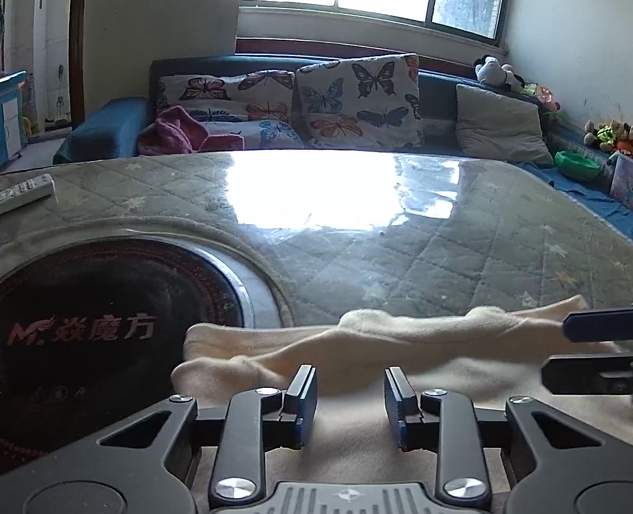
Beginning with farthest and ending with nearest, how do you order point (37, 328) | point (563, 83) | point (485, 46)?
point (485, 46) → point (563, 83) → point (37, 328)

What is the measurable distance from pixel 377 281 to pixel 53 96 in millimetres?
4241

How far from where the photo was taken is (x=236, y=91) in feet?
5.135

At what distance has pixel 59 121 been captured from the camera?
317.8 cm

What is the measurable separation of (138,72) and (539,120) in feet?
7.138

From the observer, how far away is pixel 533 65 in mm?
2301

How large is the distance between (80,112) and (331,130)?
125.2 centimetres

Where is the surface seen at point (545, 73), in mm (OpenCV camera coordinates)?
(1563, -1322, 2210)

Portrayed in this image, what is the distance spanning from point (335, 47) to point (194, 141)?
3.907ft

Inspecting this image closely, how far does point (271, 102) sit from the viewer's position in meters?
1.622

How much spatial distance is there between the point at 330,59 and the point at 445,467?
2050 mm

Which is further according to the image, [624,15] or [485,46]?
[485,46]

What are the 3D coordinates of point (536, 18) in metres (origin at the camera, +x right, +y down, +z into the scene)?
(1.545, -1.782, 2.154)

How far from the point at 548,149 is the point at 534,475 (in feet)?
8.285

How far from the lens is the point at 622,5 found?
1.424 m

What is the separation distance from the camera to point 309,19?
2.182m

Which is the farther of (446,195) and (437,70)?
(437,70)

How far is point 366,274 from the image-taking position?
29.3 centimetres

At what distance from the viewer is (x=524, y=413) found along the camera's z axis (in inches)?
3.34

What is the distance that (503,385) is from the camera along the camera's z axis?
0.583 ft

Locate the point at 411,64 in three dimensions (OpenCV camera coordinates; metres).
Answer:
(0.439, -0.943, 1.715)

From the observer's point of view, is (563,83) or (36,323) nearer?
(36,323)

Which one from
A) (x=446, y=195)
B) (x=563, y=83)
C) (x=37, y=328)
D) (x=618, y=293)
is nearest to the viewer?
(x=37, y=328)
